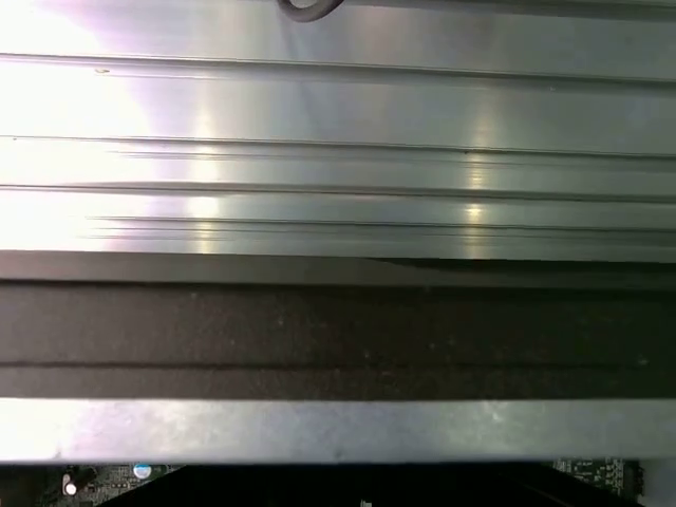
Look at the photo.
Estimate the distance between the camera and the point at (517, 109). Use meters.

The point at (517, 109) appears at a camera distance of 0.22 m.

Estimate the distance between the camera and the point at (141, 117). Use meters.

The point at (141, 117) appears at a camera distance of 0.21 m.

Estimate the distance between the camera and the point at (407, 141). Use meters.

The point at (407, 141) appears at a camera distance of 0.22 m.

